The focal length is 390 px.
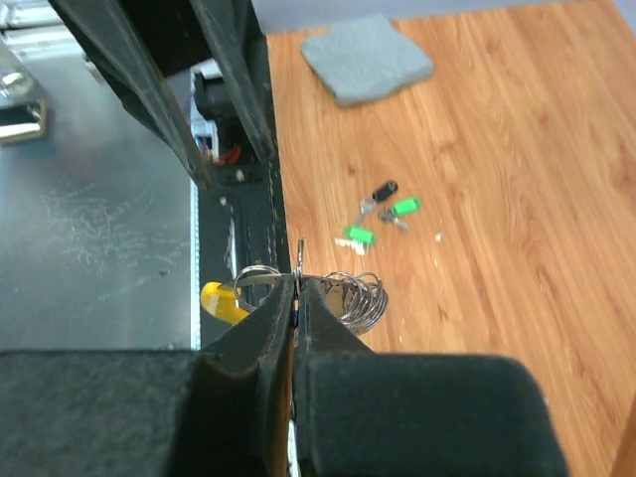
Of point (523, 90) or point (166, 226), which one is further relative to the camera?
point (523, 90)

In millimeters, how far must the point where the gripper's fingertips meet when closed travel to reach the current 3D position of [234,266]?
439

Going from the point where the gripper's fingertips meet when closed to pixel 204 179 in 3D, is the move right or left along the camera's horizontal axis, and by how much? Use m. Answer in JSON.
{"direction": "left", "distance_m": 0.033}

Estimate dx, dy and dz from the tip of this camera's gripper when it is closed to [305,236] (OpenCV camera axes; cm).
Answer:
(-0.8, -2.0, 44.2)

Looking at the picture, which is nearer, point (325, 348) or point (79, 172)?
point (325, 348)

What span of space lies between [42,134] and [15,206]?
143 mm

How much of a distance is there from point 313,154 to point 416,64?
0.846ft

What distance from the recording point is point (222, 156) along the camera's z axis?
643 mm

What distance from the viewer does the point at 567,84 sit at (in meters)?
0.695

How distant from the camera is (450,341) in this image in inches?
20.52

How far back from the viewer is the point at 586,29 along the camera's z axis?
2.459 feet

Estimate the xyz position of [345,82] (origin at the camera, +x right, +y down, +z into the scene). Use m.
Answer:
(0.053, -0.270, 0.679)

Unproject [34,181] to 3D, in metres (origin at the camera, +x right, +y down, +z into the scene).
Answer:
(-0.473, -0.092, 0.644)

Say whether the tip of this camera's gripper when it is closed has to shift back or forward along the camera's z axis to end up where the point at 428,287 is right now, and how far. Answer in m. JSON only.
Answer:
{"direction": "forward", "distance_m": 0.403}

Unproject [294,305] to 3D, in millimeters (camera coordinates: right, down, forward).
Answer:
(-6, 20, 114)

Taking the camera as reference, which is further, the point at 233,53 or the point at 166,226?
the point at 166,226

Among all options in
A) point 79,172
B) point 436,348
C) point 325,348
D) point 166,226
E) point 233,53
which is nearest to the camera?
point 325,348

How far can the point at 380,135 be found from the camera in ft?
2.171

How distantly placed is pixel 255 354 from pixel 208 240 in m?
0.535

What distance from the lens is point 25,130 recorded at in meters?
0.676

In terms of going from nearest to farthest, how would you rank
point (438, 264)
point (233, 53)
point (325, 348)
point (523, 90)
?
point (325, 348), point (233, 53), point (438, 264), point (523, 90)

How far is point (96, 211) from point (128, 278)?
136 mm

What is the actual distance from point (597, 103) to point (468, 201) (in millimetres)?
322

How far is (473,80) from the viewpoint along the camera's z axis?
0.706 metres

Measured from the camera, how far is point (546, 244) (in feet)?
1.878

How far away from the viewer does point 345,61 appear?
70.7 centimetres

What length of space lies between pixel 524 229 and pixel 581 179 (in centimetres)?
14.1
